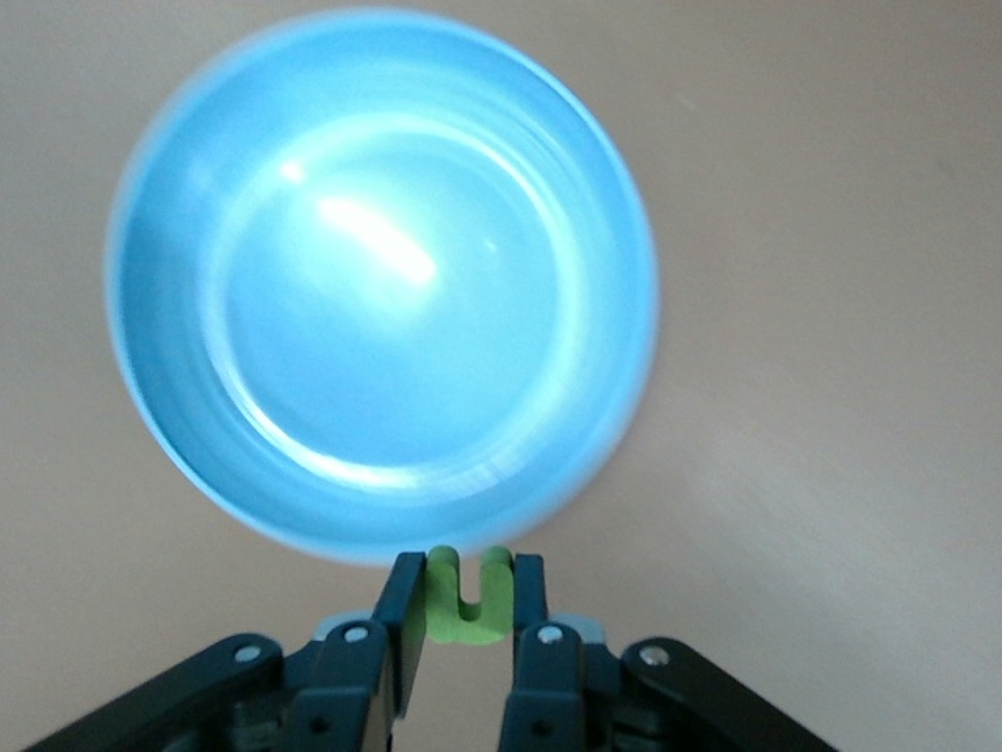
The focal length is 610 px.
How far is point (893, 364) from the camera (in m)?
0.25
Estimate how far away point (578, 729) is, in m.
0.09
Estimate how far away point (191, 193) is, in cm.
23.0
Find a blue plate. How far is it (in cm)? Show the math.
Pixel: (384, 285)
Edges: (109, 316), (652, 254)
Apparent size = √((652 − 109)² + (316 − 254)²) = 547 px
True size ≈ 20.1 cm
Distance = focal length × true size ÷ apparent size = 610 × 20.1 ÷ 547 = 22.4 cm
